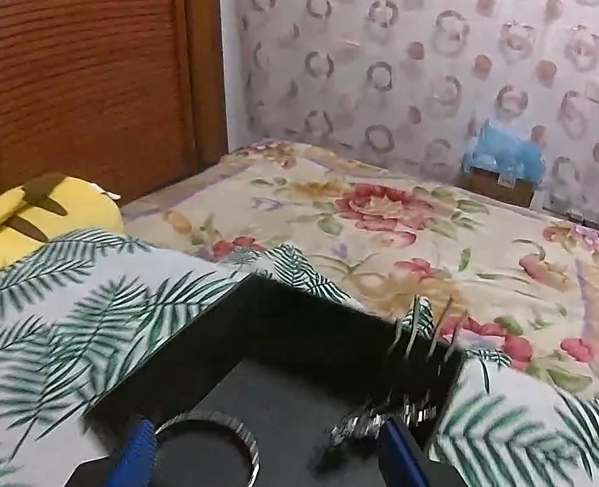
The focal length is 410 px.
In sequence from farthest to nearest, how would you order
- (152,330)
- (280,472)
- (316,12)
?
1. (316,12)
2. (152,330)
3. (280,472)

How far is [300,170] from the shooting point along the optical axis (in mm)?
1309

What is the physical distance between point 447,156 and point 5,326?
1977 millimetres

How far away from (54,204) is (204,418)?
0.609 m

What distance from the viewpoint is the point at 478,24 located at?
1581 millimetres

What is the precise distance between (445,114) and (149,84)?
4.425 ft

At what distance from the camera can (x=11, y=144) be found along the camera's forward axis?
754mm

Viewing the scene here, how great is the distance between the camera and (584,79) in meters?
1.438

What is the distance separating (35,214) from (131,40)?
25.67 inches

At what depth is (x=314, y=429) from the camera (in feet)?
0.671

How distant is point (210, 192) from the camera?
1101 millimetres

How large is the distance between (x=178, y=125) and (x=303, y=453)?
125.0cm

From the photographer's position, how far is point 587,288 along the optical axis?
835 millimetres

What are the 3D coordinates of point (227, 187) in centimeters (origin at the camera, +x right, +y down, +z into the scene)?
(-19.8, -16.1, 114.8)

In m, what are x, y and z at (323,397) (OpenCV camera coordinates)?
(0.014, 0.087, 0.223)

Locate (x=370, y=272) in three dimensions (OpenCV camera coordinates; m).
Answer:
(0.145, 0.057, 0.837)

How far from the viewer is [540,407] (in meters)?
0.209

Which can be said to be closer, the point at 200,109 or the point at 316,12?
the point at 200,109

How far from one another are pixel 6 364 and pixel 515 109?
6.653ft

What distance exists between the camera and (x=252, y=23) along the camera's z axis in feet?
6.648

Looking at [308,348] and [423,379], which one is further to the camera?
[308,348]

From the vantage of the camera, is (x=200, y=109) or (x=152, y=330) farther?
(x=200, y=109)

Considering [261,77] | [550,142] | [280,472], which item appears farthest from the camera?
[261,77]
